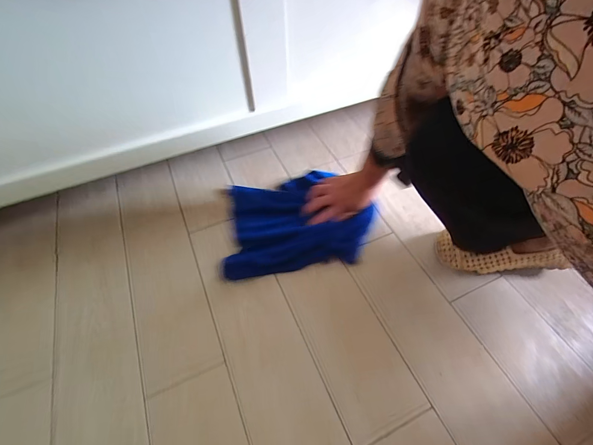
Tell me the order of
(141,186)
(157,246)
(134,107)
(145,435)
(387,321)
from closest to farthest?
(145,435)
(134,107)
(387,321)
(157,246)
(141,186)

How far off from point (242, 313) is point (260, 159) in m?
0.362

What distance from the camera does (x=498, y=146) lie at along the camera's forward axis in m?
0.184

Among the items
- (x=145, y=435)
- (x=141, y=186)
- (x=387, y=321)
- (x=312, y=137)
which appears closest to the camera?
(x=145, y=435)

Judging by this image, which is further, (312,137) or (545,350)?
(312,137)

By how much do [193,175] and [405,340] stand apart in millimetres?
529

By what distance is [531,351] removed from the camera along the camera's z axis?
1.450ft

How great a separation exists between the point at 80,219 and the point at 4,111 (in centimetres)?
26.8

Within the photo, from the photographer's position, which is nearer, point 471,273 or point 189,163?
point 471,273

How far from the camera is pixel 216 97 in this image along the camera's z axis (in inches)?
19.21

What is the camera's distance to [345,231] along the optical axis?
54.1cm

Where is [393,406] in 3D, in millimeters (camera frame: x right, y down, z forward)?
(134, 253, 403)

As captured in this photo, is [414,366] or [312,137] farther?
[312,137]

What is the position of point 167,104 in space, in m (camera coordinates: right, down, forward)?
(-0.201, -0.184, 0.456)

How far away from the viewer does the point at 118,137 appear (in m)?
0.460

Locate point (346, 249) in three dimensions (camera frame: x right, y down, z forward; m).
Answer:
(0.090, 0.049, 0.529)

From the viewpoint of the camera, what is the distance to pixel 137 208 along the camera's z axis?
23.82 inches

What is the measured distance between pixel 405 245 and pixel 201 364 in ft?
1.313

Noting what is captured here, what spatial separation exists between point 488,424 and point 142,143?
0.654 m

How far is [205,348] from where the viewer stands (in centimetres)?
45.9

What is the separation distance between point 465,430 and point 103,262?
2.058 feet

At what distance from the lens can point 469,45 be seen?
0.601 feet

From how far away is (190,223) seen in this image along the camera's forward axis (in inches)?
22.98
